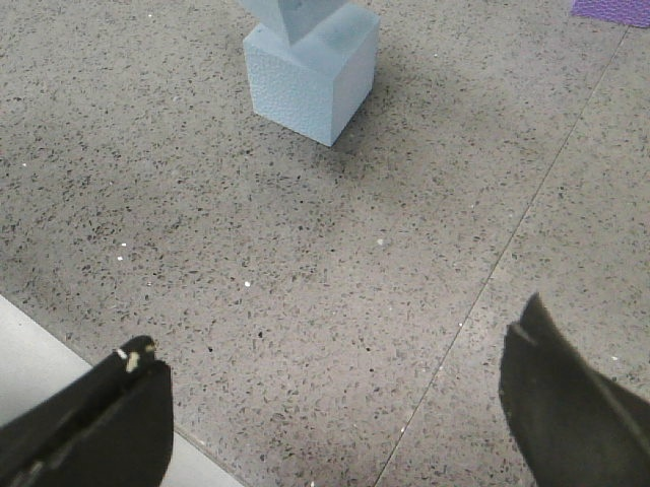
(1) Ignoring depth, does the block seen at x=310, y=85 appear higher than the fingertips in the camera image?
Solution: yes
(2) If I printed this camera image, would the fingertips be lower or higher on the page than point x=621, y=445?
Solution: higher
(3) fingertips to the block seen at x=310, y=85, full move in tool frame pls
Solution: left by 1 cm, up by 5 cm, forward by 19 cm
